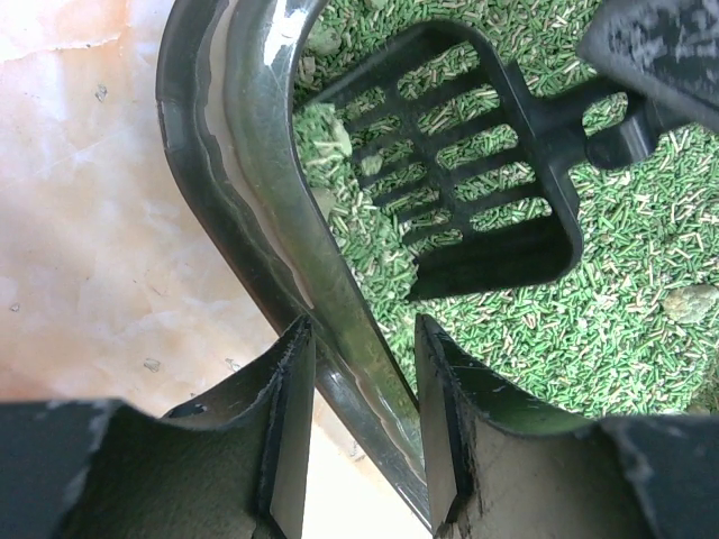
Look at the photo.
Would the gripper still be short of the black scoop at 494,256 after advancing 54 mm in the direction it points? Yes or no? No.
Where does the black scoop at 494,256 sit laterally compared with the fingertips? Maybe 5.2 cm to the right.
